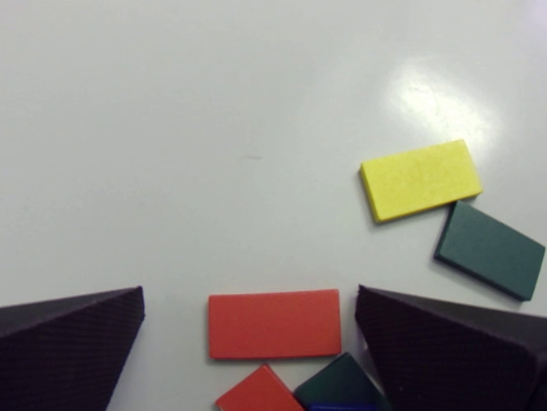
### Cropping in from just one edge, from which edge, bottom or top, would the flat red brick at pixel x=275, y=324 survive longer than the loose yellow brick at pixel x=420, y=179? Answer in JSON.
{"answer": "top"}

### If the photo is rotated 180 degrees, on which side of the loose yellow brick at pixel x=420, y=179 does the flat red brick at pixel x=275, y=324 appear, right or left? Answer in JSON.
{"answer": "right"}

### If the loose yellow brick at pixel x=420, y=179 were shoved to the right across the picture, would it head toward the middle or the edge? Answer in JSON.
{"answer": "the edge"}

